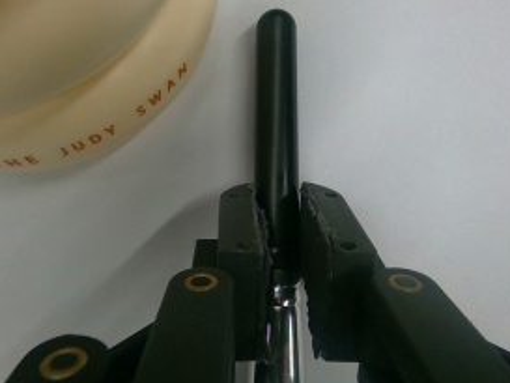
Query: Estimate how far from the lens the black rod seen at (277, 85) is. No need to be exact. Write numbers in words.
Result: Four inches
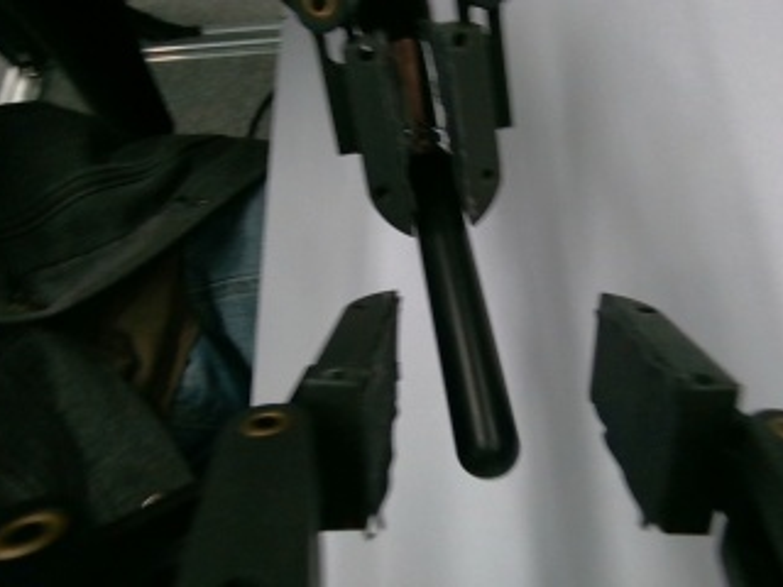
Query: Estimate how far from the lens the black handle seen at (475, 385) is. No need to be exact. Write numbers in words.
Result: Four inches
